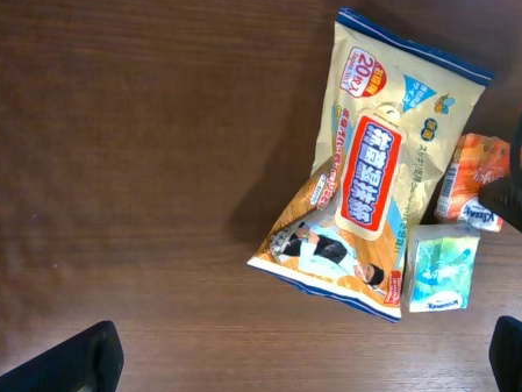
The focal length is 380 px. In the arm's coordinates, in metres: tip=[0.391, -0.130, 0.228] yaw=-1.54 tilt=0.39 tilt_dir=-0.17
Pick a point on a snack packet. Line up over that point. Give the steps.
Snack packet: at (405, 91)
Spot straight below the gripper: (287, 232)
Gap right in the picture ≈ 0.093 m
Gap up in the picture ≈ 0.111 m
Picture right, in the arm's axes = (cos(yaw), sin(yaw)) = (cos(-1.54), sin(-1.54)) = (0.031, -1.000)
Picture up, in the arm's axes = (-sin(yaw), cos(yaw)) = (1.000, 0.031)
Move = gap right × picture right + gap up × picture up = 0.093 × (0.031, -1.000) + 0.111 × (1.000, 0.031) = (0.114, -0.090) m
Target = tip + move = (0.391, -0.130) + (0.114, -0.090) = (0.505, -0.220) m
Distance to move = √(0.114² + (-0.090)²) = 0.145 m
Lined up already (within 0.02 m)? 0.145 ≥ 0.02, so no
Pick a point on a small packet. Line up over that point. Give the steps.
Small packet: at (443, 244)
Spot straight below the gripper: (287, 232)
Gap right in the picture ≈ 0.124 m
Gap up in the picture ≈ -0.010 m
Picture right, in the arm's axes = (cos(yaw), sin(yaw)) = (cos(-1.54), sin(-1.54)) = (0.031, -1.000)
Picture up, in the arm's axes = (-sin(yaw), cos(yaw)) = (1.000, 0.031)
Move = gap right × picture right + gap up × picture up = 0.124 × (0.031, -1.000) + (-0.010) × (1.000, 0.031) = (-0.006, -0.124) m
Target = tip + move = (0.391, -0.130) + (-0.006, -0.124) = (0.385, -0.254) m
Distance to move = √((-0.006)² + (-0.124)²) = 0.124 m
Lined up already (within 0.02 m)? 0.124 ≥ 0.02, so no
